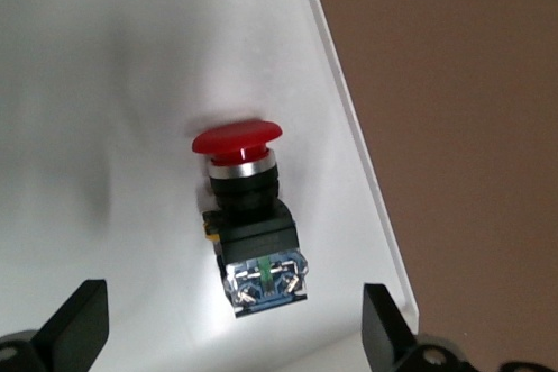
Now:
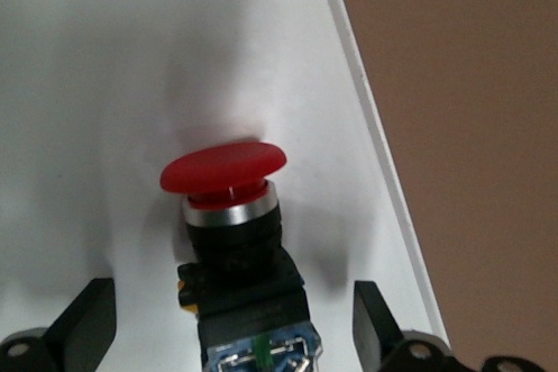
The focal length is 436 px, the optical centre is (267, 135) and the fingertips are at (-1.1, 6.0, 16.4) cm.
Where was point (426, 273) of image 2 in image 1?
[389, 222]
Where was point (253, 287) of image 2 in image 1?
[258, 223]
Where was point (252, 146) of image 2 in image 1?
[257, 123]
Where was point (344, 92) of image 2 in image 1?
[325, 84]
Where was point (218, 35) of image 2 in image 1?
[230, 43]
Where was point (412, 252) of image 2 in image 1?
[379, 207]
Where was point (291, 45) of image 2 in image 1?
[286, 50]
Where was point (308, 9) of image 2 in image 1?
[298, 22]
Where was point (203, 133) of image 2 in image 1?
[220, 114]
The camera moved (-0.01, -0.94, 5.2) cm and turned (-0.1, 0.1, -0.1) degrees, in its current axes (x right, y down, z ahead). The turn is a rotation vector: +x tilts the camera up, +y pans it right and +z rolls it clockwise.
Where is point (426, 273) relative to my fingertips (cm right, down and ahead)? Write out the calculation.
Match in image 1: (389, 222)
Lens distortion: small
Without the rotation = (389, 222) rotated by (0.1, -0.1, 0.1) degrees = (388, 221)
Parallax in y = 221 − 273 = -52 px
Pixels from centre = 221 − 135 = 86 px
Depth = (focal length × move down − pixels from centre × move ahead) ÷ parallax = (436 × (-0.94) − 86 × 5.2) ÷ (-52) = (-409.84 − 447.2) ÷ (-52) = -857.04 ÷ (-52) = 16.5 cm
Right of the camera = (x − centre x) × depth ÷ focal length = (426 − 267) × 16.5 ÷ 436 = 6.0 cm
Down from the camera = (y − centre y) × depth ÷ focal length = (273 − 135) × 16.5 ÷ 436 = 5.2 cm
From the fingertips = (right, down, depth) − fingertips = (6.0, 5.2, 16.5) − (-1.1, 6.0, 16.4) = (7.1, -0.8, 0.1) cm
Is that point where the fingertips would close? no
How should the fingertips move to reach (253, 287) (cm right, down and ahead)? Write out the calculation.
Match in image 1: (258, 223)
Lens distortion: small
Without the rotation = (258, 223) rotated by (0.1, -0.1, 0.1) degrees = (257, 222)
Parallax in y = 222 − 287 = -65 px
Pixels from centre = 222 − 135 = 87 px
Depth = (focal length × move down − pixels from centre × move ahead) ÷ parallax = (436 × (-0.94) − 87 × 5.2) ÷ (-65) = (-409.84 − 452.4) ÷ (-65) = -862.24 ÷ (-65) = 13.3 cm
Right of the camera = (x − centre x) × depth ÷ focal length = (253 − 267) × 13.3 ÷ 436 = -0.4 cm
Down from the camera = (y − centre y) × depth ÷ focal length = (287 − 135) × 13.3 ÷ 436 = 4.6 cm
From the fingertips = (right, down, depth) − fingertips = (-0.4, 4.6, 13.3) − (-1.1, 6.0, 16.4) = (0.7, -1.4, -3.1) cm
Is that point where the fingertips would close? maybe
